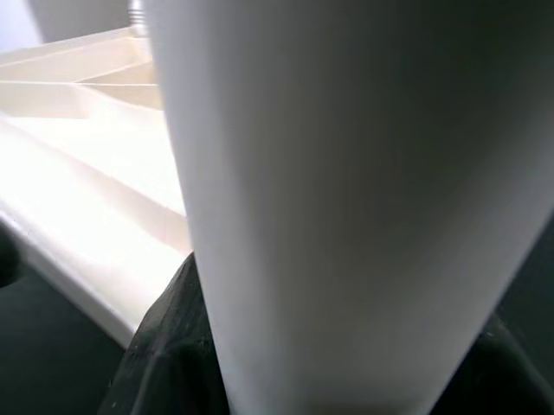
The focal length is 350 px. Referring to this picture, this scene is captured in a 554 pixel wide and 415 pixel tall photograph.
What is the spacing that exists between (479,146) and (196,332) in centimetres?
5.2

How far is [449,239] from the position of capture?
0.052 m

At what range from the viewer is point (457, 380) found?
62 millimetres

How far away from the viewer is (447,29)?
0.040 meters

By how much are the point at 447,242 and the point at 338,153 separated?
0.071 feet

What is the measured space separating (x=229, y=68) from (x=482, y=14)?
0.100ft

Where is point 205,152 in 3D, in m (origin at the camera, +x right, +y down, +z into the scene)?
(-0.011, -0.008, 0.056)

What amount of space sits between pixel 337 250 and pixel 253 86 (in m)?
0.026

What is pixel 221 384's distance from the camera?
0.197 feet

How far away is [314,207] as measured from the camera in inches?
2.00

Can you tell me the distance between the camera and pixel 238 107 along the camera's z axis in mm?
49

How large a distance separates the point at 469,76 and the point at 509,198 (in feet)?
0.069

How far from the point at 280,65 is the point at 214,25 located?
0.033 feet

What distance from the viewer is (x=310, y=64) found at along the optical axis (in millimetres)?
44

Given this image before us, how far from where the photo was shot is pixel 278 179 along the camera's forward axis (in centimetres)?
5.1

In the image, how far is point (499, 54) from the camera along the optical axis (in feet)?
0.135

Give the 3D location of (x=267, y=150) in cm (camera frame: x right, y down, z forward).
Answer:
(-0.1, -0.8, 5.0)

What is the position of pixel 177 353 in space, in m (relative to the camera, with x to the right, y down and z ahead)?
(-0.016, 0.024, 0.057)
